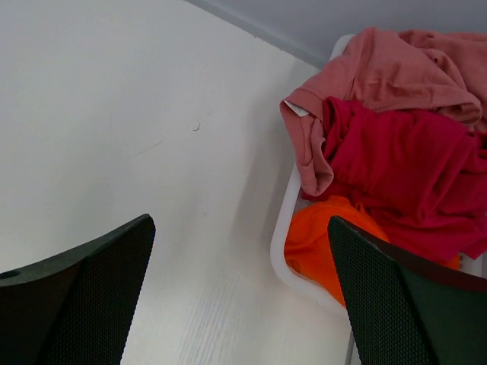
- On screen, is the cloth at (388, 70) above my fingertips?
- Yes.
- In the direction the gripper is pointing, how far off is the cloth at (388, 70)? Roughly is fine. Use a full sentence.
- The approach depth from the fingertips to the cloth at (388, 70) is about 22 centimetres.
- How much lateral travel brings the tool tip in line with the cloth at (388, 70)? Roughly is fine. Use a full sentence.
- The left-right offset of the cloth at (388, 70) with respect to the end effector is 16 centimetres right.
